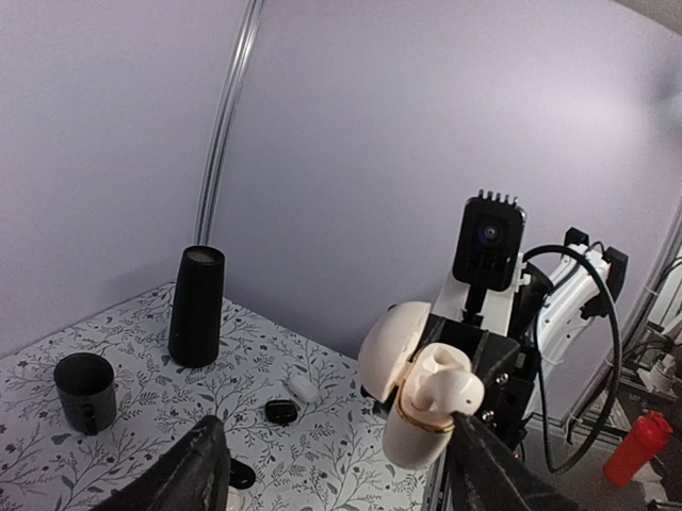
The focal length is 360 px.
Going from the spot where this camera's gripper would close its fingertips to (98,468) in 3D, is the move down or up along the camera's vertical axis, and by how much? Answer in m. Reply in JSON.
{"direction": "down", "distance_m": 0.238}

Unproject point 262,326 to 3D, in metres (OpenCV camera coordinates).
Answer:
(-0.171, 0.171, 0.801)

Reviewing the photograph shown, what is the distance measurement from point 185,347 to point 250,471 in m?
0.256

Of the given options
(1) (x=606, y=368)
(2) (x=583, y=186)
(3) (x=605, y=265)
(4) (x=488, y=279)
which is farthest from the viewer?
(1) (x=606, y=368)

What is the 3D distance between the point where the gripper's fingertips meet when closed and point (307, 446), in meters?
0.501

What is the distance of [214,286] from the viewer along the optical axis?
577mm

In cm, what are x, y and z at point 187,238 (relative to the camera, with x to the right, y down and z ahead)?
(-37.9, -2.9, 86.2)

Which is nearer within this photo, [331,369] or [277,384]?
[277,384]

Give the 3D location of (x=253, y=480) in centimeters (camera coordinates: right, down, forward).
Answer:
(-11.6, 31.3, 41.9)

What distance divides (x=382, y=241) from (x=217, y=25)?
0.593 metres

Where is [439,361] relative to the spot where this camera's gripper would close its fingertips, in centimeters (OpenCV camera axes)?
(4.0, -0.8, 4.2)

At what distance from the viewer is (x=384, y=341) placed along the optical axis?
0.354 ft

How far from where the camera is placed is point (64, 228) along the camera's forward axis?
508mm

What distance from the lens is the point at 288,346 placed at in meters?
0.761

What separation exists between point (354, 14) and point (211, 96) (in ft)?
1.201

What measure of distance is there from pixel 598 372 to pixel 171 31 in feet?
3.728

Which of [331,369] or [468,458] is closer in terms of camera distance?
[468,458]

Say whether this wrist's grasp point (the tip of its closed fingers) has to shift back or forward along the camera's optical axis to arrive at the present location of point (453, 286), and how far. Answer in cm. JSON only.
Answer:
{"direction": "forward", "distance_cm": 12.6}

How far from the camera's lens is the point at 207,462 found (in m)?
0.076

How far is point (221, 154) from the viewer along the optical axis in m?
0.830

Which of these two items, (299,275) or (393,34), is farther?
(299,275)

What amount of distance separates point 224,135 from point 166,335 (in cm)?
47.7

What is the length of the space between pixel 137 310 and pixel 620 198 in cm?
102.2

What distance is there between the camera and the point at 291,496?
0.422m

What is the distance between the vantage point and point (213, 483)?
0.262 ft

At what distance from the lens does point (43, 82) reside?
37.2 cm

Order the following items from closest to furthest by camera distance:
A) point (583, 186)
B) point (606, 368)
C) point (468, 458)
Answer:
point (468, 458) → point (583, 186) → point (606, 368)
